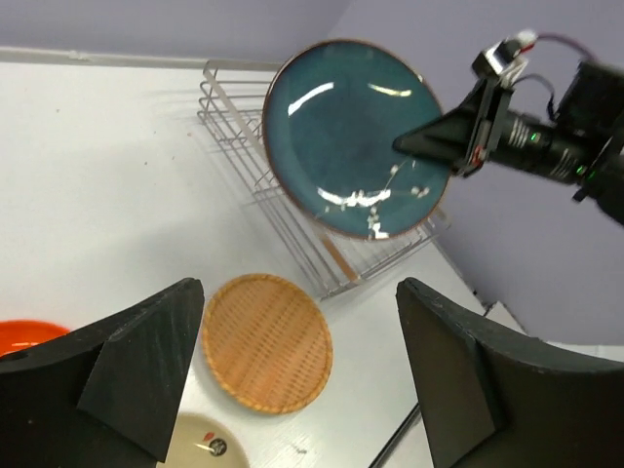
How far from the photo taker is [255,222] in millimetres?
586

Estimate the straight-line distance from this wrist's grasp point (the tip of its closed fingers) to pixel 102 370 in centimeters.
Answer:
8.2

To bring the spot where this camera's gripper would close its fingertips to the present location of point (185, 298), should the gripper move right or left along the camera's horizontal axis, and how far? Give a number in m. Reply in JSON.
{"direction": "left", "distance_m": 0.037}

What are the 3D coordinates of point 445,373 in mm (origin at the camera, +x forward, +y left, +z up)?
(93, -32, -33)

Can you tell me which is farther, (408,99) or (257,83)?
(257,83)

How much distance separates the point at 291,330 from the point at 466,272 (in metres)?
0.530

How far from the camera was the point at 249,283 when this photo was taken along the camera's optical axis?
49.9cm

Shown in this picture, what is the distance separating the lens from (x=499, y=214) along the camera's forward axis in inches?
31.22

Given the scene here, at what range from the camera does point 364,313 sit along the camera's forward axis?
60.7 centimetres

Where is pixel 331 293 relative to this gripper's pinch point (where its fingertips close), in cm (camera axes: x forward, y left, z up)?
(43.7, -3.2, -6.7)

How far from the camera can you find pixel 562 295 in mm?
761

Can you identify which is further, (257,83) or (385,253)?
(257,83)

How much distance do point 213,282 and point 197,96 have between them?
367 mm

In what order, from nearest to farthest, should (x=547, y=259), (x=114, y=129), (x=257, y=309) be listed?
(x=257, y=309)
(x=114, y=129)
(x=547, y=259)

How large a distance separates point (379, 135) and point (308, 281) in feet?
0.851

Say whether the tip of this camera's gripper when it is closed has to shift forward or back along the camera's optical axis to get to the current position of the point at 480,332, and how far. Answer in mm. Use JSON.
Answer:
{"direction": "back", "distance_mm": 63}

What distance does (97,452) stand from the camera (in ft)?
0.254

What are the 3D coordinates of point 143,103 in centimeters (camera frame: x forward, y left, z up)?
(59.4, 26.8, 21.3)

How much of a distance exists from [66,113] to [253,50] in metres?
0.454

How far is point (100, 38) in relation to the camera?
0.605 metres

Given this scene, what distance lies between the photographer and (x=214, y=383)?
0.424 metres

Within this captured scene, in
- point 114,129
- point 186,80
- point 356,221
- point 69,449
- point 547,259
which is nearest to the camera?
point 69,449

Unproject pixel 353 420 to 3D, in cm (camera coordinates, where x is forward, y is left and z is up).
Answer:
(49.4, -5.0, -23.6)

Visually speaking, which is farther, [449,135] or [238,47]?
[238,47]

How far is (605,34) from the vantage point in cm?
61.0

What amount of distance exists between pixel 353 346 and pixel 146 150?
41.4 centimetres

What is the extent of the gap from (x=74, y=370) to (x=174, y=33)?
75.3 centimetres
